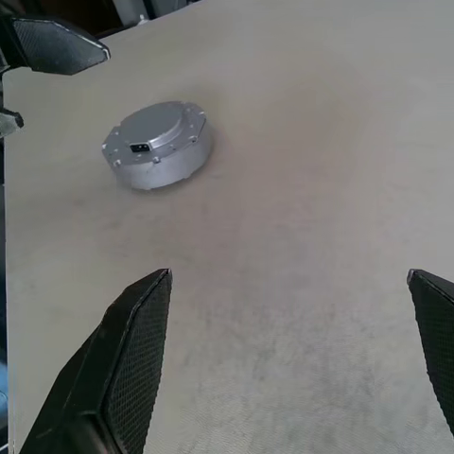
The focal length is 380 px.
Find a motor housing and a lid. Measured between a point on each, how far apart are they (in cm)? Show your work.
Motor housing: pixel (153, 146), depth ≈ 29.9 cm
Lid: pixel (164, 126), depth ≈ 30.6 cm
Difference in the image plane ≈ 1.9 cm
Depth difference = 30.6 − 29.9 = 0.7 cm
Straight-line distance = √(difference in the image plane² + depth difference²) = √(1.9² + 0.7²) = 2.0 cm
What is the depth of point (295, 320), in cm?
20.8
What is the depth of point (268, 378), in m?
0.19
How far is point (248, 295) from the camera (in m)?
0.23
